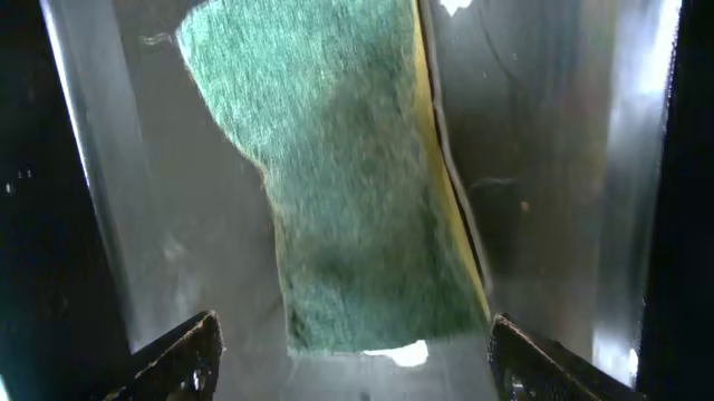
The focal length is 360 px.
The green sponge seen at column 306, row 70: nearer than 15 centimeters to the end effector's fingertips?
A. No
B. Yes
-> B. Yes
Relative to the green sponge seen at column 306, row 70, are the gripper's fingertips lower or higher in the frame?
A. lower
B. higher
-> A. lower
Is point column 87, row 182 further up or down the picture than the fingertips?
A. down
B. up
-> B. up
